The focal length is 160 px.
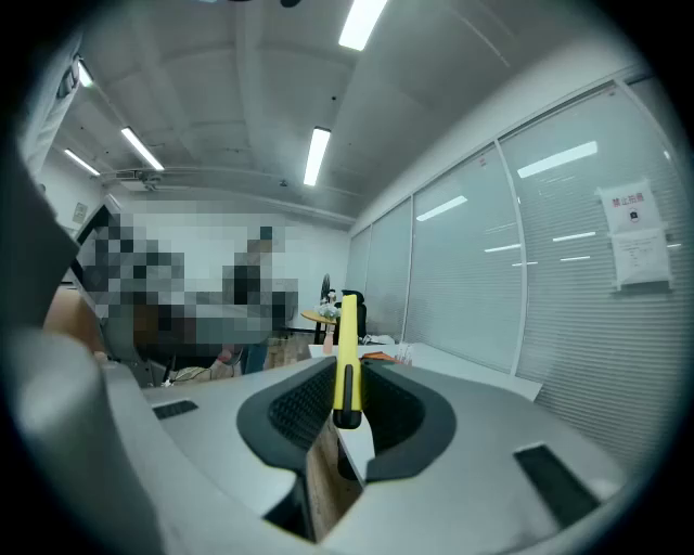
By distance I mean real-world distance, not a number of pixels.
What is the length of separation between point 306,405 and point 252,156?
13.453ft

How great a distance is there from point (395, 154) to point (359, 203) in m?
1.458

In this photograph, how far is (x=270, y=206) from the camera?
3.287 metres

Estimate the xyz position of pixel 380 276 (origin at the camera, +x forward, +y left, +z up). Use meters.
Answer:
(2.351, -0.490, -0.049)

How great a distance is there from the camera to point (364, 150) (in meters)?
2.519

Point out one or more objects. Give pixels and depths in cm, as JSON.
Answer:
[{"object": "knife", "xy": [348, 358], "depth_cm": 11.0}]

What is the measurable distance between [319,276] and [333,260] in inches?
20.55

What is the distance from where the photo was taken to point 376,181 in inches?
113.67

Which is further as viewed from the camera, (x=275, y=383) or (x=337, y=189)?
(x=337, y=189)

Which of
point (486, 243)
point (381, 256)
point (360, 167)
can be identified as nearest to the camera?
point (486, 243)

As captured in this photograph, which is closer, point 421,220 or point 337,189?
point 421,220

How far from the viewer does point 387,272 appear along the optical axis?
216.3 centimetres

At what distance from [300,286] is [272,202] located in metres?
1.976

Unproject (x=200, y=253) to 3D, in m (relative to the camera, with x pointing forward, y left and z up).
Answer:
(3.067, 3.453, 0.484)

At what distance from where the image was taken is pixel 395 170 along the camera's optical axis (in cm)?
228.1

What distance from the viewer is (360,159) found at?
275.6cm

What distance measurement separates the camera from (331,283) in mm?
3832

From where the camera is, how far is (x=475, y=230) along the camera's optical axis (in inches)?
40.51
